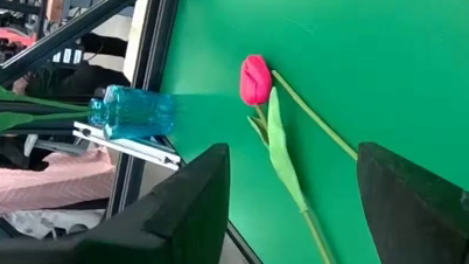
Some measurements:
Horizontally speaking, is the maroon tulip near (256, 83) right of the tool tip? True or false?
false
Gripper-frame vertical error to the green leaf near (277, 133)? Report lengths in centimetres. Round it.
8 cm down
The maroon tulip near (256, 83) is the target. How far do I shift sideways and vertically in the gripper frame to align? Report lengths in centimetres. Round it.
2 cm left, 5 cm down
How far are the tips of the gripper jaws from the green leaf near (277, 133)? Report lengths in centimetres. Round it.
20 cm
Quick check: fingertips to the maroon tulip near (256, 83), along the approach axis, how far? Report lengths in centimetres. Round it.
21 cm
